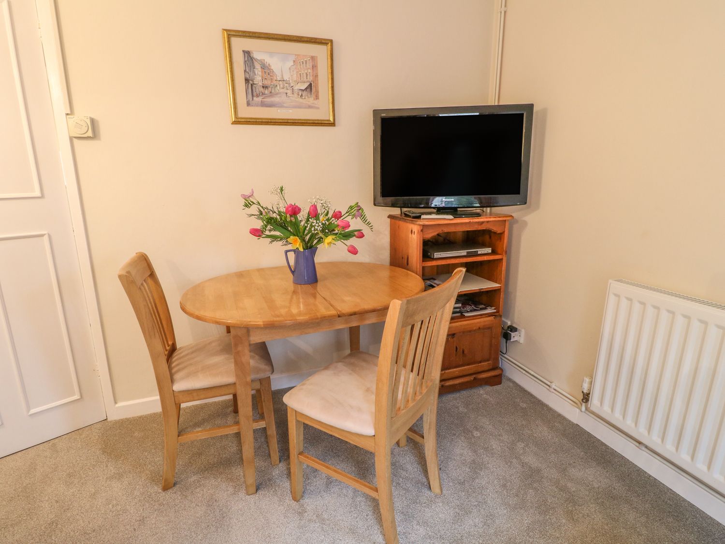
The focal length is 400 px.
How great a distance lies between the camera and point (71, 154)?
179 centimetres

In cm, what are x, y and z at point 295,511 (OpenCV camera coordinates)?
(-26, 92, 154)

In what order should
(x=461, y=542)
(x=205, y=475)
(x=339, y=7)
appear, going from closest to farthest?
(x=461, y=542)
(x=205, y=475)
(x=339, y=7)

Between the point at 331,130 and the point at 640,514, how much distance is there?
2.19 metres

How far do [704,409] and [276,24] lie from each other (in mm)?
2443

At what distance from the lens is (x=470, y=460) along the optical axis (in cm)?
178

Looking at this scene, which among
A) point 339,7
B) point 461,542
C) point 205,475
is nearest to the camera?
point 461,542

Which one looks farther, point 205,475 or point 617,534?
point 205,475

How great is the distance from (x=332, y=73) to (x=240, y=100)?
1.67 feet

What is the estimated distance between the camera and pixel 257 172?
2.12 m

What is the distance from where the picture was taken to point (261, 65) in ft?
6.58

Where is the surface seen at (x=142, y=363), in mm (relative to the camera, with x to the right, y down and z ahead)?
(-1166, 484, 2117)

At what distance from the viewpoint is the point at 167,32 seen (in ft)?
6.05

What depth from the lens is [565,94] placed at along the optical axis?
1983mm

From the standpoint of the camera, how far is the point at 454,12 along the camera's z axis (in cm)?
230

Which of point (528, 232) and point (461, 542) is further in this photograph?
point (528, 232)

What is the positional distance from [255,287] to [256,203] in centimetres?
40

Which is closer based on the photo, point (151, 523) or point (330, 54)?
point (151, 523)

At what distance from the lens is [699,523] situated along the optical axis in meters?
1.45

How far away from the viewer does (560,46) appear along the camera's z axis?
198 cm

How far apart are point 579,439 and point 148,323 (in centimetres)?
196

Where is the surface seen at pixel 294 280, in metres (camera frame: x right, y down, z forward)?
(-0.31, 0.04, 1.85)

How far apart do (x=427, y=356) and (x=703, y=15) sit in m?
1.55
